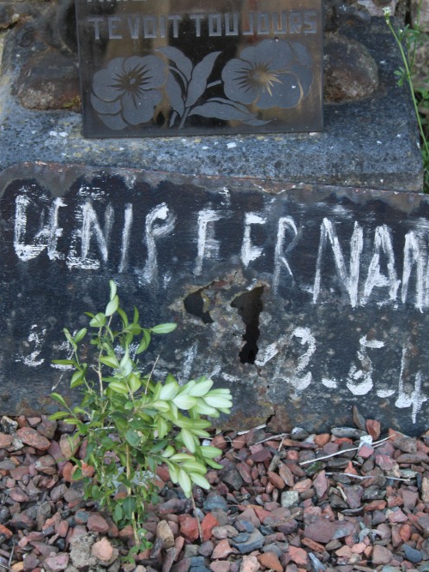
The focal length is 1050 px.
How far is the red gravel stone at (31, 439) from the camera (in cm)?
288.3
